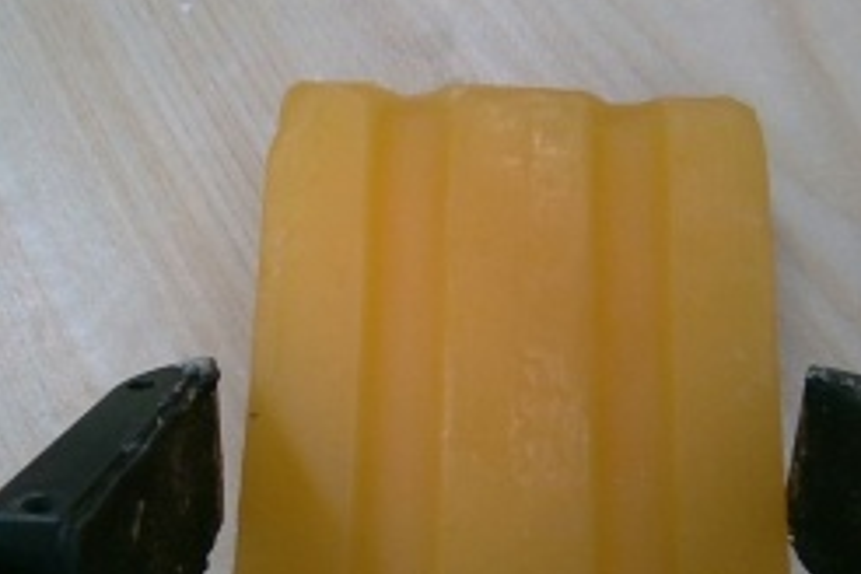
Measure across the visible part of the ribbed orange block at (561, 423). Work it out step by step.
True size ≈ 7.0 cm
Edges: (250, 423), (778, 423)
Apparent size = 778 − 250 = 528 px
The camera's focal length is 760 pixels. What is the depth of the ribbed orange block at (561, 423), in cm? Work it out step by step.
Distance = focal length × true size / apparent size = 760 × 7.0 / 528 = 10.1 cm
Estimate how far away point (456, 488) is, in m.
0.100
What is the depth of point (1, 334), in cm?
13.2
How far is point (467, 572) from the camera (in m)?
0.098
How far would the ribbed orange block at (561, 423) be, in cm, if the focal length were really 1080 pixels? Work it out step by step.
Distance = focal length × true size / apparent size = 1080 × 7.0 / 528 = 14.3 cm
